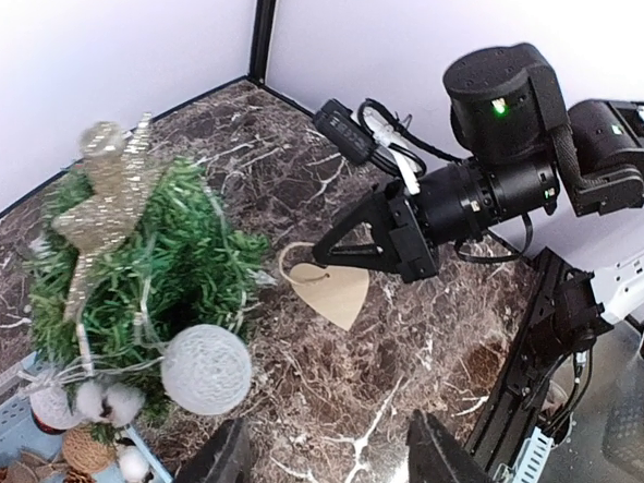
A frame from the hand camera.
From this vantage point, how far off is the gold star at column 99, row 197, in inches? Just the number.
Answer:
5
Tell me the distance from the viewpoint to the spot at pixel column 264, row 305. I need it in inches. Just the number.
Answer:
18
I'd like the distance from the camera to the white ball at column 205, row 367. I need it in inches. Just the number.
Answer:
7
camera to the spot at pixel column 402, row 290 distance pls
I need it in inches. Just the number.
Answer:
20
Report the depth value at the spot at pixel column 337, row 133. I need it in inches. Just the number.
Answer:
11
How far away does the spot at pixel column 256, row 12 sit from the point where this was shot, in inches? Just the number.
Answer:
27
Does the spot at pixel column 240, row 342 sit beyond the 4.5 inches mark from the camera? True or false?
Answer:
true
